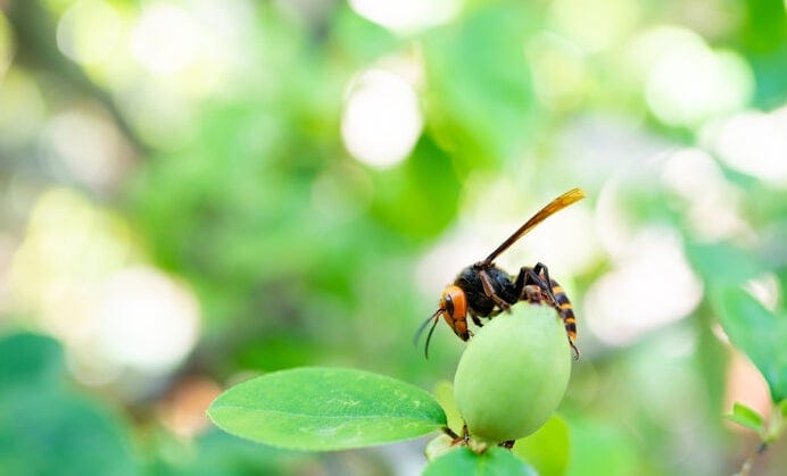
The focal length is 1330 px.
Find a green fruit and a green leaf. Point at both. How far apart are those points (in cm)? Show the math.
Green fruit: pixel (513, 374), depth ≈ 27.7 cm
Green leaf: pixel (326, 410), depth ≈ 29.5 cm
Difference across the image ≈ 4.1 cm
Depth difference = 29.5 - 27.7 = 1.8 cm
Distance = √(difference across the image² + depth difference²) = √(4.1² + 1.8²) = 4.5 cm
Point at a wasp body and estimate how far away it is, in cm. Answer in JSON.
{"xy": [504, 287], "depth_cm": 35.9}
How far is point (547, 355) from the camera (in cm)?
27.8
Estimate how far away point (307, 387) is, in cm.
30.0
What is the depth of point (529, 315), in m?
0.284
